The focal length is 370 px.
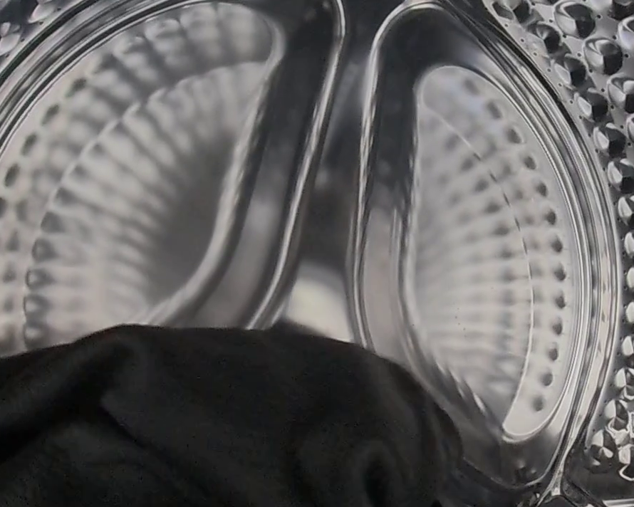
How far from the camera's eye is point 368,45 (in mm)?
219

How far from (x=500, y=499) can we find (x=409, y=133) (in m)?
0.293

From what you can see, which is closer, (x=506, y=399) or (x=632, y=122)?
(x=632, y=122)

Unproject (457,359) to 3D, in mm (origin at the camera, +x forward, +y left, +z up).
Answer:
(230, -94, -70)

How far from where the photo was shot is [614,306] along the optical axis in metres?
0.234

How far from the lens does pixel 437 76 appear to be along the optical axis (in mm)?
231

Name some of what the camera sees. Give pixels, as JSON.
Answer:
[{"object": "dark garment", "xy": [161, 495]}]

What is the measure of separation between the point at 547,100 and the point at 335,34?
0.505 ft

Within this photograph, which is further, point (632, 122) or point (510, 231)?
point (510, 231)

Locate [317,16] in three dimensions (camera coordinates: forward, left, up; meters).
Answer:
(0.214, 0.002, 0.148)

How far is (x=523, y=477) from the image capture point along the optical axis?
24.8 cm

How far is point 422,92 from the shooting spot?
0.230m

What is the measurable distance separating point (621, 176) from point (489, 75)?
0.387 feet

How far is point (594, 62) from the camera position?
0.181 m

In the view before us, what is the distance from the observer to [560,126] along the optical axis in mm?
232

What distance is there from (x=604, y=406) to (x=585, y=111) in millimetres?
229

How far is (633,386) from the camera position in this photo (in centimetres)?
20.8

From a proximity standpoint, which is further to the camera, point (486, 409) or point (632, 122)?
point (486, 409)
